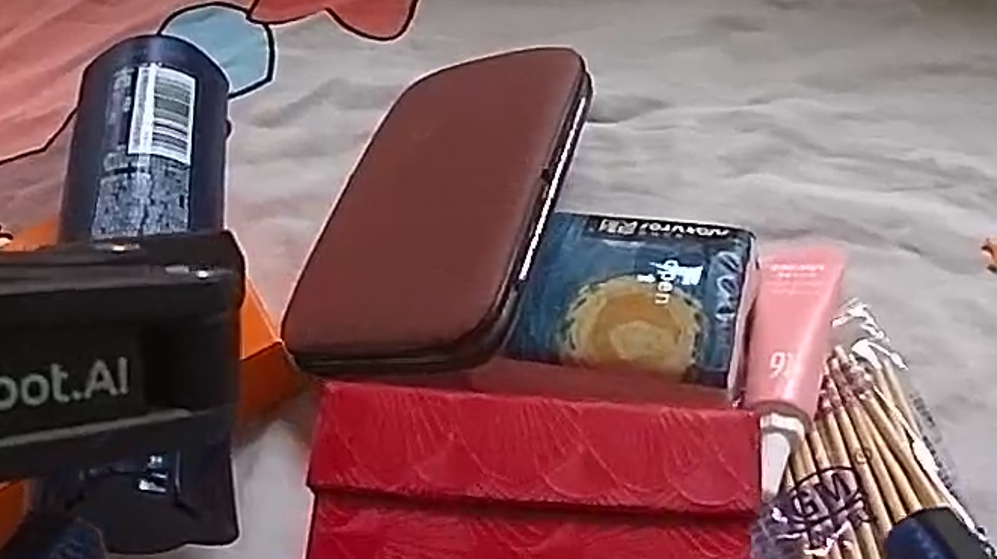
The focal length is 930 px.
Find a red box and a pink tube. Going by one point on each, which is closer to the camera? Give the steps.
Red box: at (472, 526), depth ≈ 13.5 cm
Pink tube: at (800, 281), depth ≈ 22.2 cm
Comparison: 13.5 < 22.2
Answer: red box
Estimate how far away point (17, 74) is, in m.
0.32
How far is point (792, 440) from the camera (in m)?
0.19
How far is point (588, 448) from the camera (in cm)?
13.8
